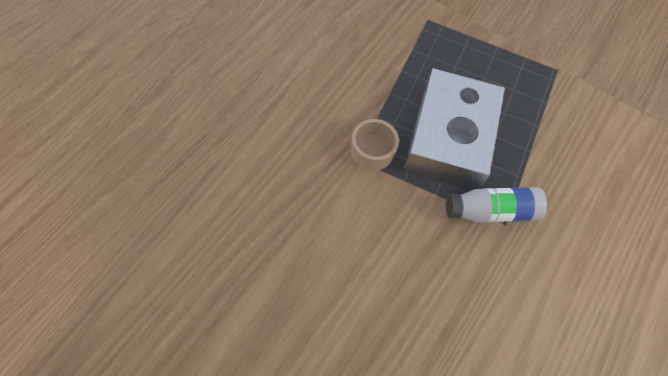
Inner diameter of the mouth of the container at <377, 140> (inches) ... 2.0 inches
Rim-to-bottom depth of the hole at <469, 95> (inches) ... 1.0 inches
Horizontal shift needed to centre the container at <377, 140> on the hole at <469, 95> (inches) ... 5.5 inches
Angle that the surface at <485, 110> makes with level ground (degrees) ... 0°
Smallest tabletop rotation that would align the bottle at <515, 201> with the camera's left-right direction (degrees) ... 3°
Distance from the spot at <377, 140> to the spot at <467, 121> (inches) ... 4.8 inches
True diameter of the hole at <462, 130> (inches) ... 1.6 inches
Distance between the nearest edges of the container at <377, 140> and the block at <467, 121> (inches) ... 0.6 inches
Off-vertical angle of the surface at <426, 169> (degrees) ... 0°
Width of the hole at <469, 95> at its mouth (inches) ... 1.0 inches
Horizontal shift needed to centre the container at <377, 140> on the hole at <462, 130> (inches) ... 4.4 inches
